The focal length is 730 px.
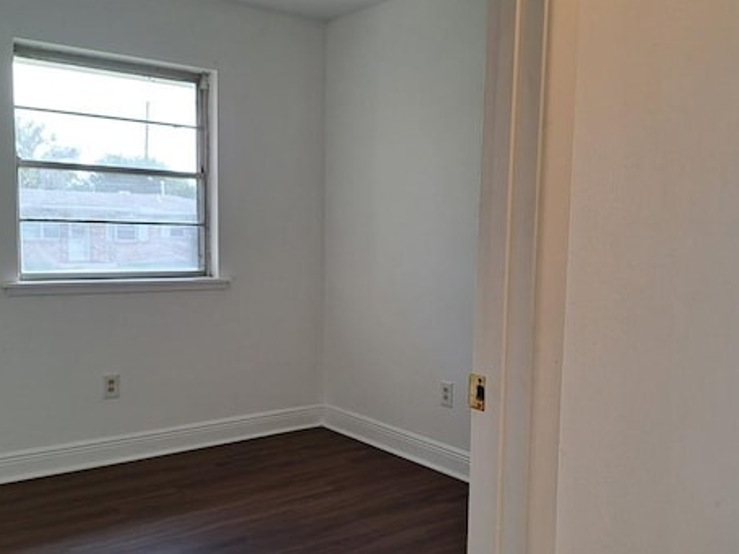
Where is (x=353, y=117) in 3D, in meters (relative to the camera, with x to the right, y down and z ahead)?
(-0.09, -0.87, 4.04)

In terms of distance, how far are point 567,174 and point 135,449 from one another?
3.09m

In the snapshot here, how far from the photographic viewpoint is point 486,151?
1.16m

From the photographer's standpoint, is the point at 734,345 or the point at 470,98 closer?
the point at 734,345

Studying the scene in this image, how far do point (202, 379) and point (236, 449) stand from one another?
0.41 m

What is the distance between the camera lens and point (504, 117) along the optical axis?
1.13 meters

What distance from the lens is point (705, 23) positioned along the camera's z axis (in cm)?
135

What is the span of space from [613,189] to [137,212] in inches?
115

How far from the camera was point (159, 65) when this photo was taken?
368cm

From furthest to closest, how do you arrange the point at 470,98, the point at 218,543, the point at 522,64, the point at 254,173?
the point at 254,173 > the point at 470,98 > the point at 218,543 > the point at 522,64

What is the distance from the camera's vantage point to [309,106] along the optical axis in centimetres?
417

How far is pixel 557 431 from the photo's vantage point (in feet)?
3.79

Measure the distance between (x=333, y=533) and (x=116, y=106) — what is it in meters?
2.27

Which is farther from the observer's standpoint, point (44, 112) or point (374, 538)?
point (44, 112)

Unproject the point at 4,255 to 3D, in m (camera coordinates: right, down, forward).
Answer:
(-1.62, -0.09, 3.23)

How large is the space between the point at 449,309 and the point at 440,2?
1.46m

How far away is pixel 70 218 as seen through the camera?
3461 millimetres

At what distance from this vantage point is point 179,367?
3784 millimetres

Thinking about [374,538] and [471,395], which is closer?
[471,395]

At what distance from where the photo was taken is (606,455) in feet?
4.14

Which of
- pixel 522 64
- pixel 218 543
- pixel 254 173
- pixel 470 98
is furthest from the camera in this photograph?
pixel 254 173

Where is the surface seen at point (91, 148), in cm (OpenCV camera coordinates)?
(-133, -61, 350)

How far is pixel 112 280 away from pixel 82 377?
489mm
